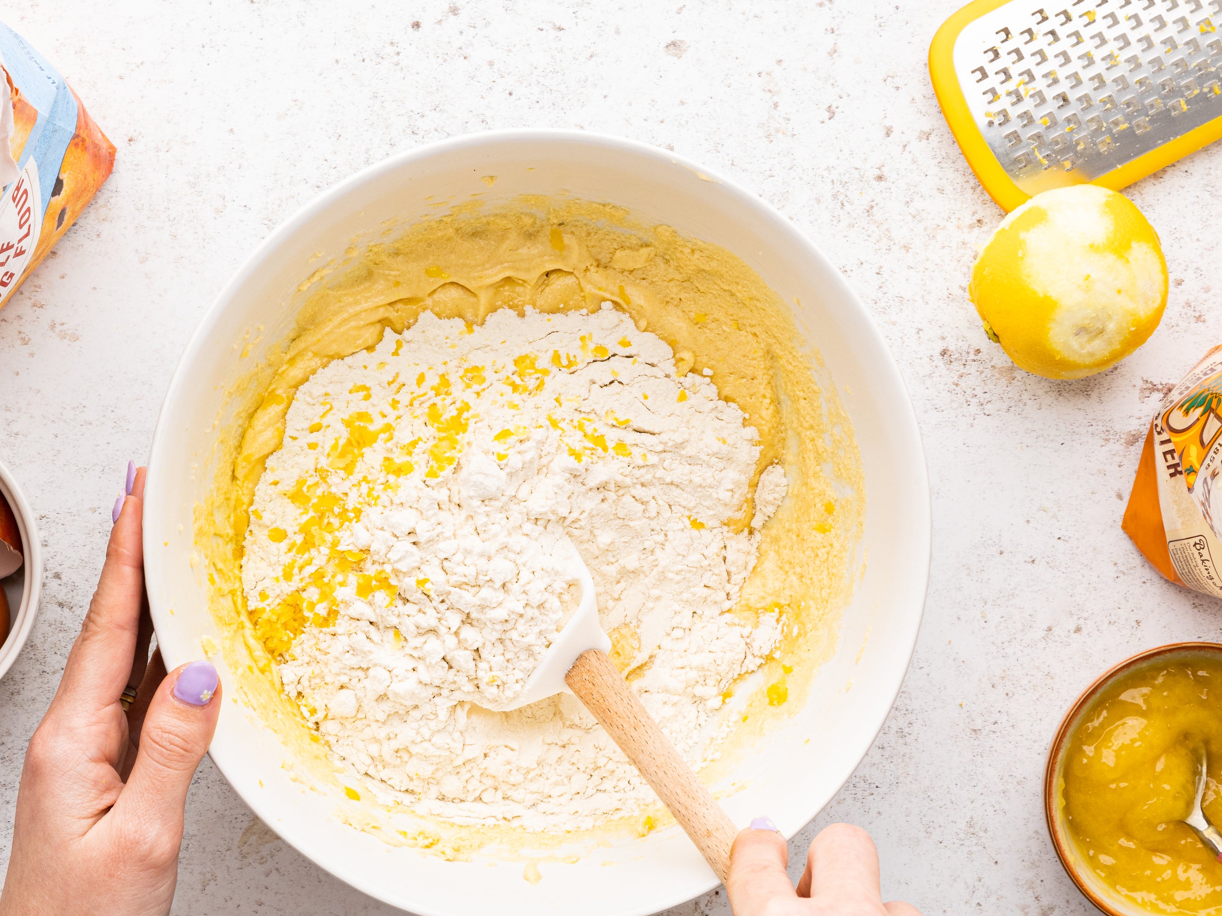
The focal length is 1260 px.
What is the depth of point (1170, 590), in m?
0.458
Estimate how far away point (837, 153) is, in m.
0.451
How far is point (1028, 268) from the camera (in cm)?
41.9
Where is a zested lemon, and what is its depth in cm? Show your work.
Position in the image: (1071, 282)
Edge pixels: (997, 341), (1147, 221)
Size in the image = √((1147 − 997)² + (341 − 221)²) = 192 px
Real size ≈ 6.4 cm
Depth = focal length × real size ÷ size in the image = 1260 × 6.4 ÷ 192 = 42.0 cm
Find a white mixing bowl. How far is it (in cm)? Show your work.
Position in the image: (770, 762)
Edge pixels: (388, 163), (711, 887)
Size in the image = √((711 − 388)² + (887 − 163)²) = 793 px
Real size ≈ 24.3 cm
Depth = focal length × real size ÷ size in the image = 1260 × 24.3 ÷ 793 = 38.6 cm
